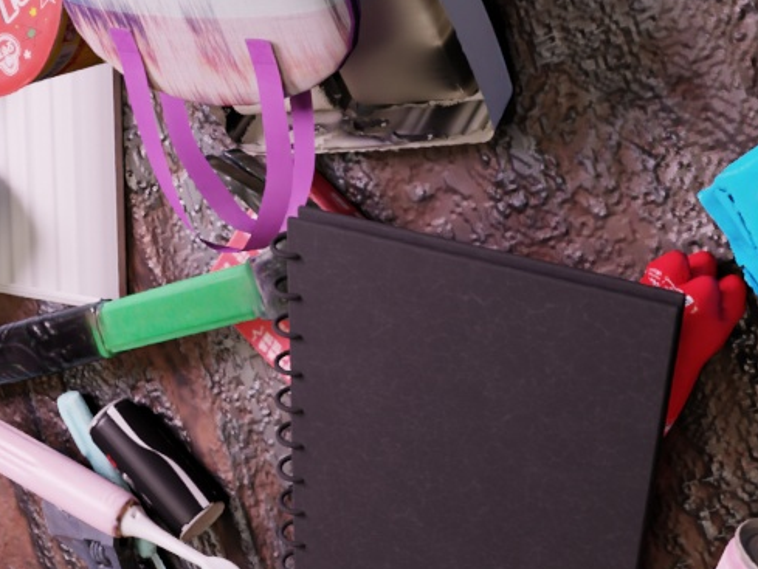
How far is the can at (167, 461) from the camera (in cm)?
76.5
